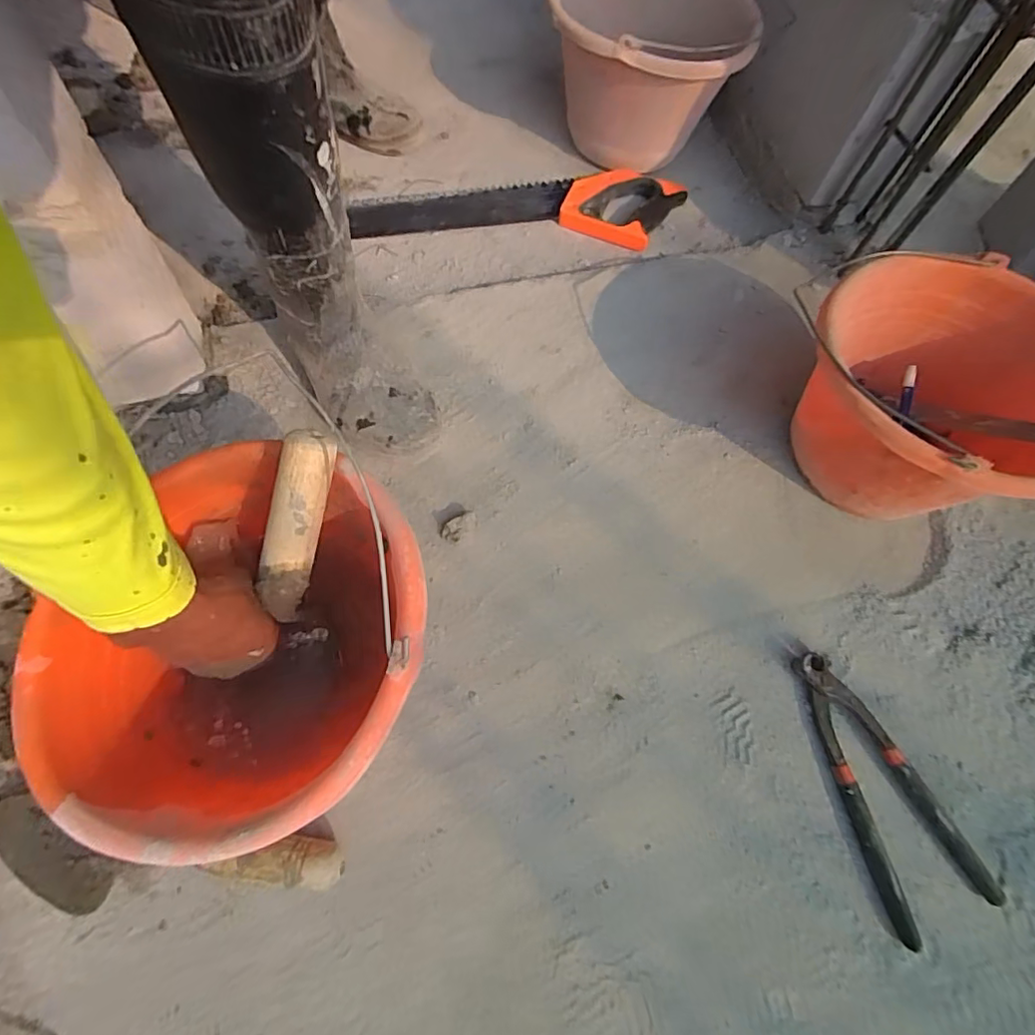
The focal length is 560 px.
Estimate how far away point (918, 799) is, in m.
0.451
